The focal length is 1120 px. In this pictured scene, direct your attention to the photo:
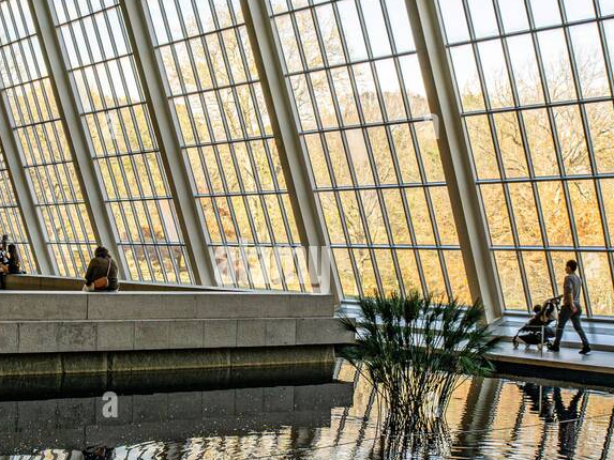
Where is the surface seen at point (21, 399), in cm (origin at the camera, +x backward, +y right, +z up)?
(-1393, -359, -214)

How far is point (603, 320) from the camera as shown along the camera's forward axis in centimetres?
2247

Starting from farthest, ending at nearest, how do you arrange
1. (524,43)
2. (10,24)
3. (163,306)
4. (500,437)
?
1. (10,24)
2. (524,43)
3. (163,306)
4. (500,437)

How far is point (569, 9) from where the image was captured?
2060 centimetres

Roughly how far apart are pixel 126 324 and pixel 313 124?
10.8 metres

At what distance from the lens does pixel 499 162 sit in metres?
22.7

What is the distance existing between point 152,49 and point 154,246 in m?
5.50

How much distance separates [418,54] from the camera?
21981 millimetres

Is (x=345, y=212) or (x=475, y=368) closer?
(x=475, y=368)

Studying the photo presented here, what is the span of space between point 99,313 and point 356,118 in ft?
34.7

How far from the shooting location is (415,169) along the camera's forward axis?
2394 cm

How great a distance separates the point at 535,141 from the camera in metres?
22.0

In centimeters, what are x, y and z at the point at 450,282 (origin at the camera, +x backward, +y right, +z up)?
(-2431, 309, -115)

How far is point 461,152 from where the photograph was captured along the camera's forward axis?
2216 cm

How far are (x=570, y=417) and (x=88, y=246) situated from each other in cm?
2202

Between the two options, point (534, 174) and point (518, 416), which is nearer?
point (518, 416)

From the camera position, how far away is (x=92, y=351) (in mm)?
15564

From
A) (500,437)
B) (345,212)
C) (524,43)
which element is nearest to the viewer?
(500,437)

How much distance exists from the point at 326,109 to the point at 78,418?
1386 cm

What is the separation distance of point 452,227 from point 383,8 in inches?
187

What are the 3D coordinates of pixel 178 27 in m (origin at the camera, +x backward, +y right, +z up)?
(-27.38, -3.10, 4.86)

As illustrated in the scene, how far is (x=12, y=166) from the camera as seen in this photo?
112ft

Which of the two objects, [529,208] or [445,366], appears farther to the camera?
[529,208]
